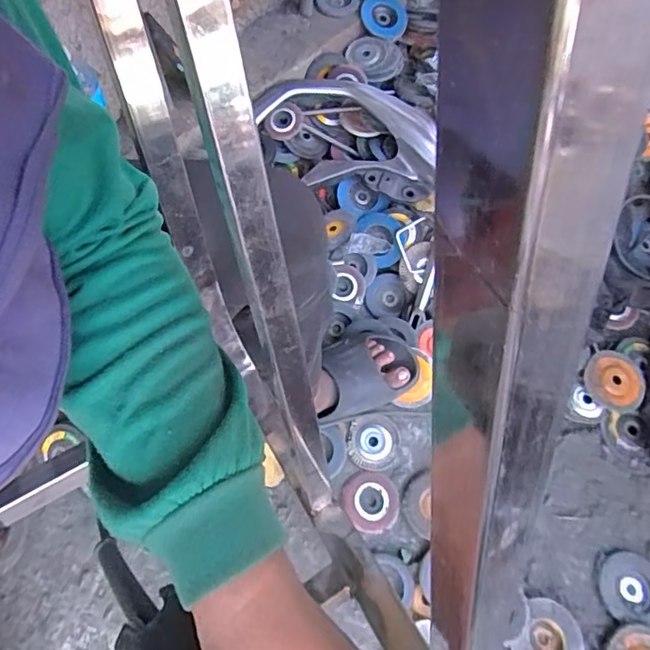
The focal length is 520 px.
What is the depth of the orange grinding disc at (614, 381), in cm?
87.4
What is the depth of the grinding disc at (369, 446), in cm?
84.7
